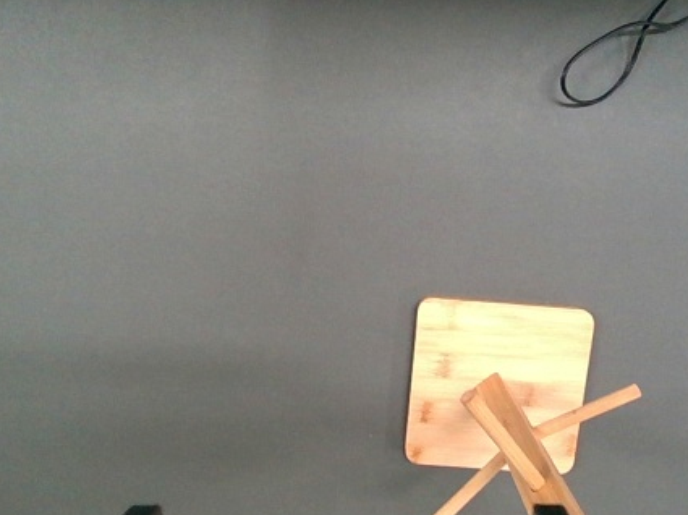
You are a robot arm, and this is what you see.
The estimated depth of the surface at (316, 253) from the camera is 57.0 cm.
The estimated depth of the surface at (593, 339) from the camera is 56.2 cm.
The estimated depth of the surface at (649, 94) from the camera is 53.6 cm.
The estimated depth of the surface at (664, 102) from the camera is 53.6 cm.
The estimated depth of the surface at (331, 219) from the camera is 56.6 cm.
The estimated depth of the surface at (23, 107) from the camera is 57.3 cm.
